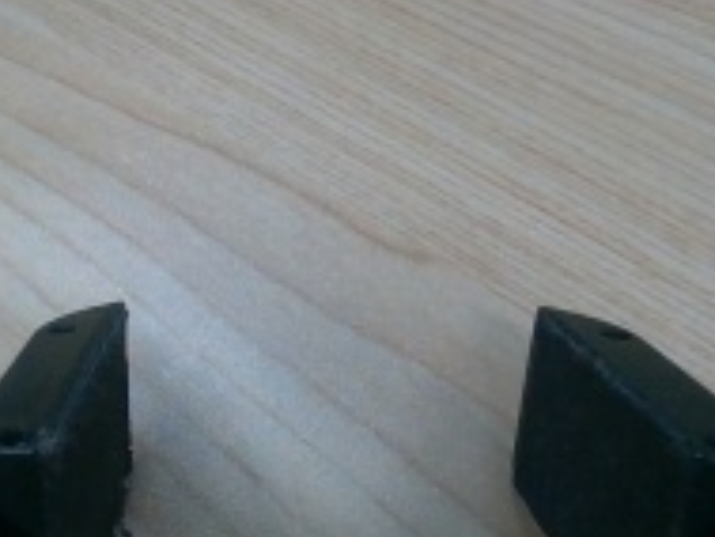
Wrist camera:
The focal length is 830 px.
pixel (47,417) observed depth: 0.065 meters
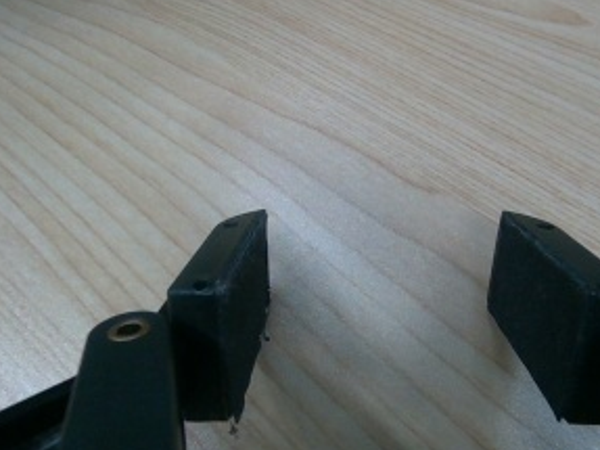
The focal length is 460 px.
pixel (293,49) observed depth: 0.153 meters
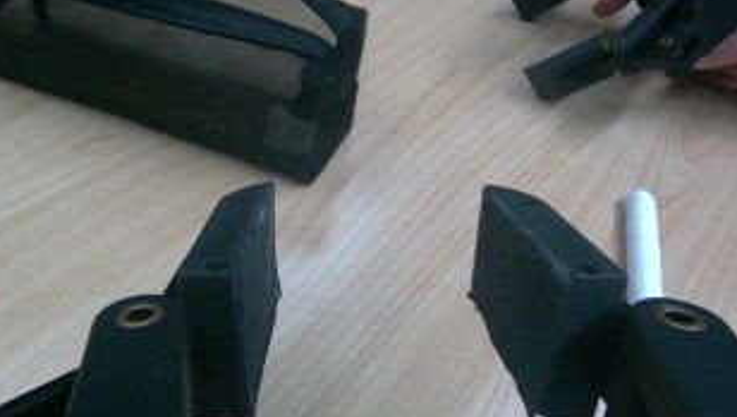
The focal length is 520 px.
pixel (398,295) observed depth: 0.214 meters
